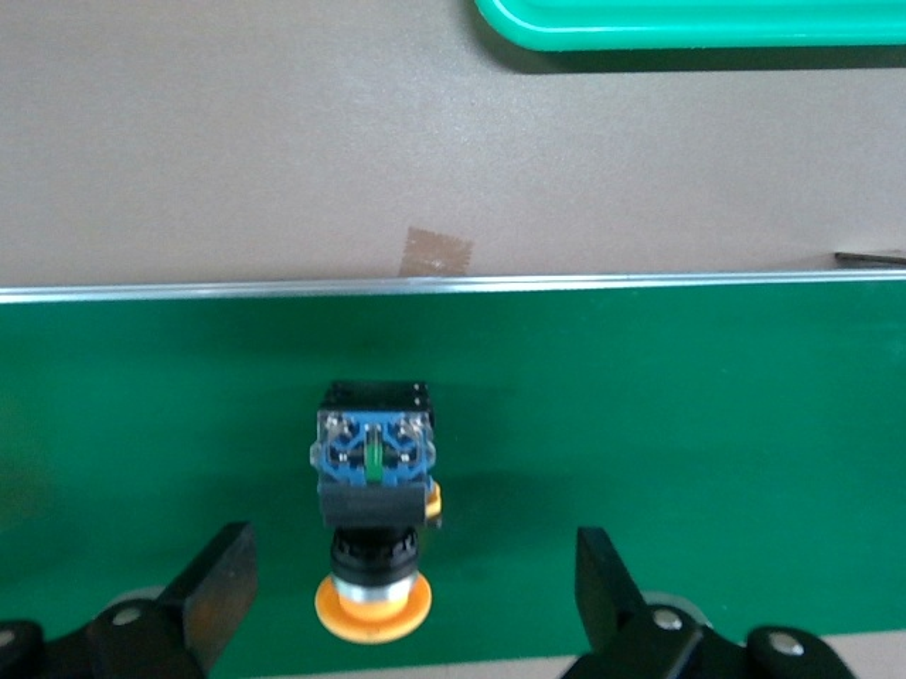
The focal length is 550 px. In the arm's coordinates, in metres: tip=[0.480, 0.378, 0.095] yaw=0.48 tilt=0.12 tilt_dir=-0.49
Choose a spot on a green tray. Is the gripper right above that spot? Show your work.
Green tray: pixel (535, 24)
Spot straight below the gripper: (420, 541)
Error right in the image ≈ 0.047 m
Error up in the image ≈ 0.166 m
Image right, in the arm's axes = (cos(yaw), sin(yaw)) = (cos(0.48), sin(0.48)) = (0.887, 0.462)
Image up, in the arm's axes = (-sin(yaw), cos(yaw)) = (-0.462, 0.887)
Move = error right · image right + error up · image up = 0.047 · (0.887, 0.462) + 0.166 · (-0.462, 0.887) = (-0.035, 0.169) m
Target = tip + move = (0.480, 0.378) + (-0.035, 0.169) = (0.445, 0.547) m
Length of the move = √((-0.035)² + 0.169²) = 0.173 m
Lined up (within 0.02 m)? 0.173 ≥ 0.02, so no
